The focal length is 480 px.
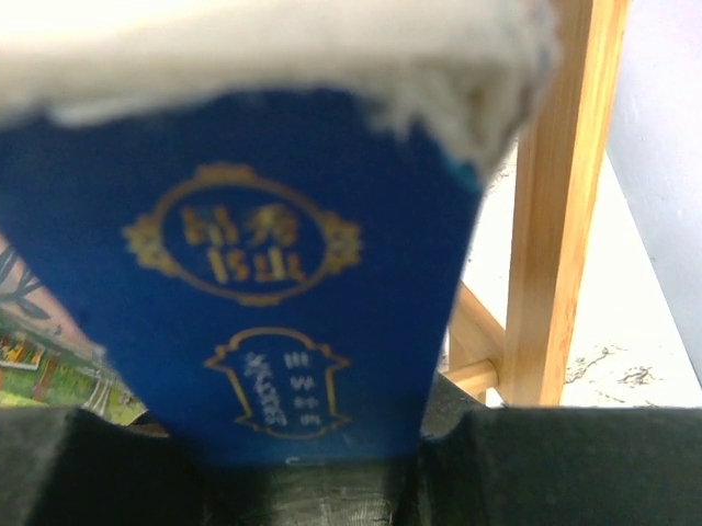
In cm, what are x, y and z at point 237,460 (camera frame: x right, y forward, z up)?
(-1.7, 6.9, -2.9)

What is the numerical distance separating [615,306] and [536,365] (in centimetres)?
20.0

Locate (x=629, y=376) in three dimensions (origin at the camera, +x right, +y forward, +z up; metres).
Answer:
(0.204, 0.344, -0.083)

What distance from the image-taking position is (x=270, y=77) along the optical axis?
3.8 centimetres

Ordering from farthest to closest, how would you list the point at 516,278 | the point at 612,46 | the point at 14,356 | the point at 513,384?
the point at 513,384 > the point at 516,278 > the point at 14,356 > the point at 612,46

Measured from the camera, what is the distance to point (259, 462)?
0.231 feet

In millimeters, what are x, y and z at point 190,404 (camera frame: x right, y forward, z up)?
(-21, 61, -18)

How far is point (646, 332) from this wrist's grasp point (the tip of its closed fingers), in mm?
309

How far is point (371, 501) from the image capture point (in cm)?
8.2

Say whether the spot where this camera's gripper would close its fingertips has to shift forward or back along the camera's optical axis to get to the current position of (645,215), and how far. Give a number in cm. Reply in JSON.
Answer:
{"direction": "forward", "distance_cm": 23.3}

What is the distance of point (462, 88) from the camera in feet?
0.13

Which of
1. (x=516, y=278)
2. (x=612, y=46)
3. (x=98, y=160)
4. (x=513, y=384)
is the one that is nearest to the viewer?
(x=98, y=160)

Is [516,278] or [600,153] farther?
[516,278]

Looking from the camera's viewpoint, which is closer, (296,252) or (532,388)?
(296,252)

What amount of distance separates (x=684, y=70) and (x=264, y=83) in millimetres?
410

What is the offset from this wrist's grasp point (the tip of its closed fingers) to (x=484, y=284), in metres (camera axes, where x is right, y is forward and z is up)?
(0.103, 0.198, 0.004)

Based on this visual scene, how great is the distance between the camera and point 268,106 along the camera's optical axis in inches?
1.52

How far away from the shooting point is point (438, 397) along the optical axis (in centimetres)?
8.3

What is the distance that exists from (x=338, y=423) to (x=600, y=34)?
0.12 metres

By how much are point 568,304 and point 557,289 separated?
10mm

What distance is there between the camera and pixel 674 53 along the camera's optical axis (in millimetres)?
344

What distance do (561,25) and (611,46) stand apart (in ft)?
0.05

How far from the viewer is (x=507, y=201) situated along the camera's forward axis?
1.200 ft

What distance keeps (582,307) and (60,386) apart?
33.2 cm

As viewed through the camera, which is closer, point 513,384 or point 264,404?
point 264,404

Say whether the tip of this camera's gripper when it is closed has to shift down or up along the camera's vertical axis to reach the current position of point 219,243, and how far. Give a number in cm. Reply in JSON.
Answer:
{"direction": "up", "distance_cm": 2.1}

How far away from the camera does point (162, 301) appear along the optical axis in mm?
50
